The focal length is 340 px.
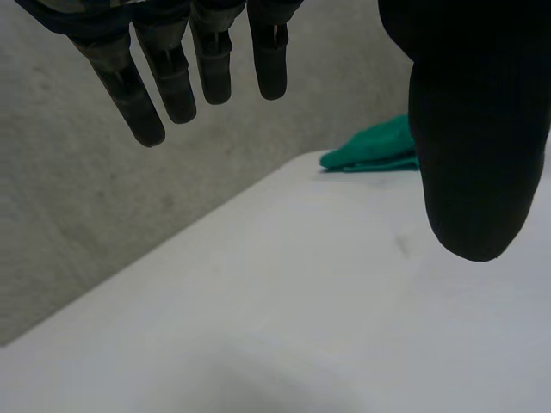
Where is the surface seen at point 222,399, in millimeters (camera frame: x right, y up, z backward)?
(-46, -163, -287)

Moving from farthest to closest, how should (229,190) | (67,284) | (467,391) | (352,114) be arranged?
(352,114)
(229,190)
(67,284)
(467,391)

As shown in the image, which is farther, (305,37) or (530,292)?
(305,37)

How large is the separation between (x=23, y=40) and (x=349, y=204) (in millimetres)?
601

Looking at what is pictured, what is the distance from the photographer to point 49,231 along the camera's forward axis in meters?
0.584

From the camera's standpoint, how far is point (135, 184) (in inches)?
26.95

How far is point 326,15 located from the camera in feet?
3.515

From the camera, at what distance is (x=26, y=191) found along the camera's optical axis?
561mm

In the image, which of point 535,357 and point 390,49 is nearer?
point 535,357

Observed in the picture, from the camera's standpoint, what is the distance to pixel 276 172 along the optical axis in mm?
914

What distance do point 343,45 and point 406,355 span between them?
111.0 centimetres

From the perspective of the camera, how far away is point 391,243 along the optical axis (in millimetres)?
408

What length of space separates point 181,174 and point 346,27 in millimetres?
812

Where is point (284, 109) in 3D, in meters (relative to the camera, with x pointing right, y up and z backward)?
(0.023, 0.285, -0.963)

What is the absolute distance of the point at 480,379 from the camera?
223mm

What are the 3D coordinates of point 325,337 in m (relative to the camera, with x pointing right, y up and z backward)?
(0.045, -0.118, -0.309)

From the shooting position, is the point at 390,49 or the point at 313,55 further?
the point at 390,49

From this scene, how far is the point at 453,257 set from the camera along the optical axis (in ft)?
1.135

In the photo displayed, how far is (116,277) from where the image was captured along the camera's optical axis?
644 mm

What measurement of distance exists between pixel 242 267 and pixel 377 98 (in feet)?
3.462

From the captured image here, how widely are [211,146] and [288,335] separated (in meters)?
0.571

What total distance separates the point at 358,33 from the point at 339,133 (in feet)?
1.267

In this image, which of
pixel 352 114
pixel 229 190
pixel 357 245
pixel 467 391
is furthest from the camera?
pixel 352 114
